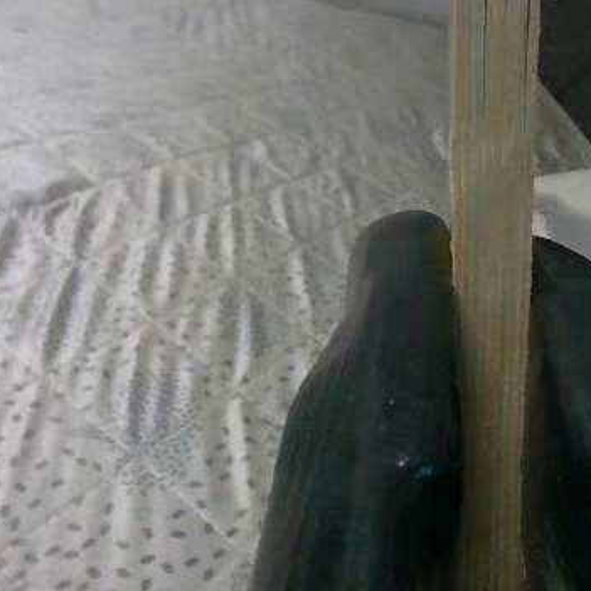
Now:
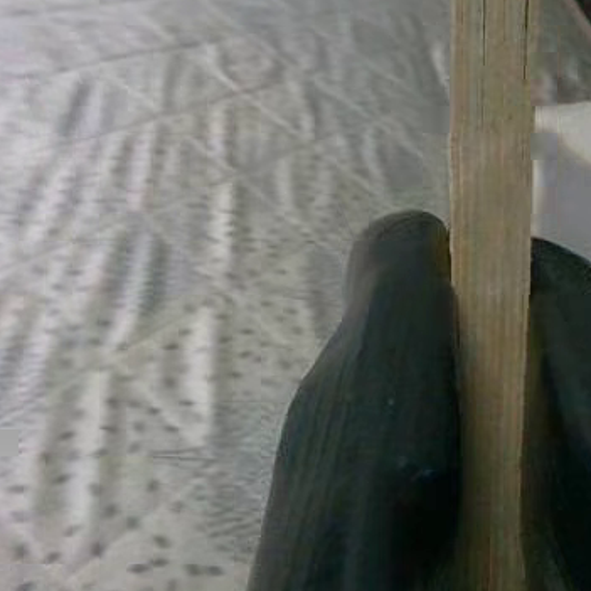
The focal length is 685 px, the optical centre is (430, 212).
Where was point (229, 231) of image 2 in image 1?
[305, 290]
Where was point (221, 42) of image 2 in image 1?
[265, 139]
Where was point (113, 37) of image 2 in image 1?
[180, 140]
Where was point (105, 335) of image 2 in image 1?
[228, 374]
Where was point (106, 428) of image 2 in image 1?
[245, 442]
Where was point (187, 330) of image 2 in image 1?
[289, 368]
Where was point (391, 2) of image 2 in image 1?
[394, 99]
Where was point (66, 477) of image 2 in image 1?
[224, 479]
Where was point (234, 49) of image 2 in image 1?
[277, 144]
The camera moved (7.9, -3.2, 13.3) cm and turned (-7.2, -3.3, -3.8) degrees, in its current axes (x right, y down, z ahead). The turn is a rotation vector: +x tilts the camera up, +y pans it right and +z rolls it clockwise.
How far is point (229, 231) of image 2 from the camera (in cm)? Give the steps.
Same point in image 1: (305, 290)
Lens distortion: small
Without the rotation = (305, 290) rotated by (7.2, 3.3, 3.8) degrees = (344, 196)
Shift in x = 344 - 229 = 115 px
Pixels from centre = 344 - 430 = -86 px
Depth = (focal length * move right - pixels from centre * move ahead) / shift = (685 * 7.9 - (-86) * 13.3) / 115 = (5411.5 - (-1143.8)) / 115 = 6555.3 / 115 = 57.0 cm
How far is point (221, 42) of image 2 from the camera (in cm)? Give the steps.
Same point in image 1: (265, 139)
Lens distortion: small
Without the rotation = (265, 139) rotated by (7.2, 3.3, 3.8) degrees = (311, 42)
Shift in x = 311 - 221 = 90 px
Pixels from centre = 311 - 430 = -119 px
Depth = (focal length * move right - pixels from centre * move ahead) / shift = (685 * 7.9 - (-119) * 13.3) / 90 = (5411.5 - (-1582.7)) / 90 = 6994.2 / 90 = 77.7 cm
